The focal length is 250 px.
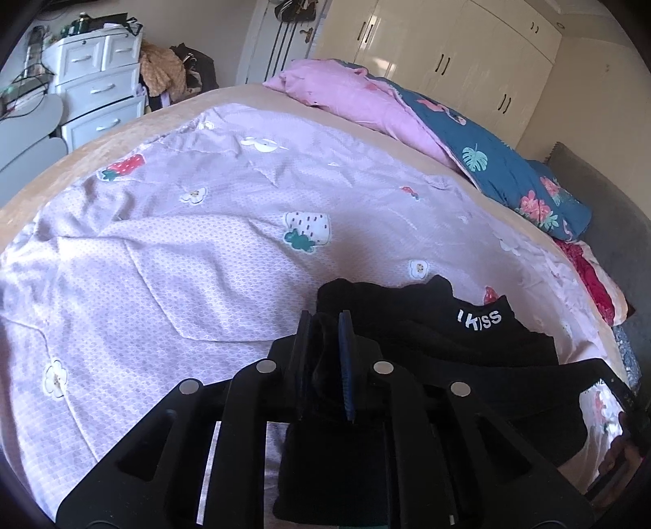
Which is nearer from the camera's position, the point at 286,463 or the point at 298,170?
the point at 286,463

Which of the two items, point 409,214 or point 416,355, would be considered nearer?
point 416,355

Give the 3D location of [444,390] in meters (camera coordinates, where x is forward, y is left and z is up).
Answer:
(0.063, -0.037, -0.040)

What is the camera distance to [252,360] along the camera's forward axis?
16.8 centimetres

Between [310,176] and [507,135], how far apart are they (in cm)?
289.3

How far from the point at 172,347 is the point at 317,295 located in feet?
0.421

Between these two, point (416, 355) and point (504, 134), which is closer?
point (416, 355)

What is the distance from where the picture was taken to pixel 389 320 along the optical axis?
22.0cm

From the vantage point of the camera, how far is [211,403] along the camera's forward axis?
62mm

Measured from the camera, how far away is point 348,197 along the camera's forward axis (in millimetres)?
371

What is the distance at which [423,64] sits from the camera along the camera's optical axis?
1.727 meters

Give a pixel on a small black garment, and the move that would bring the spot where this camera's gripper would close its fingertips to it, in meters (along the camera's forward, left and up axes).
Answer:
(427, 326), offset (0.103, -0.104, -0.033)

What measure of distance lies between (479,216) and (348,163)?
1.135 feet

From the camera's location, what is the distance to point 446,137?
843mm

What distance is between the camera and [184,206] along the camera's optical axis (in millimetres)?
242

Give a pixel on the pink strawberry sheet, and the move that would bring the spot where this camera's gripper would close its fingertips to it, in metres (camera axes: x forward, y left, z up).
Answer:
(204, 265), offset (0.073, 0.107, 0.029)

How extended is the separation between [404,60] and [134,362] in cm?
269.4

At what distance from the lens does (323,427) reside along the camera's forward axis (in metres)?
0.127

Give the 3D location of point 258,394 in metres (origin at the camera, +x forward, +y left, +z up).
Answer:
(0.062, 0.019, -0.039)
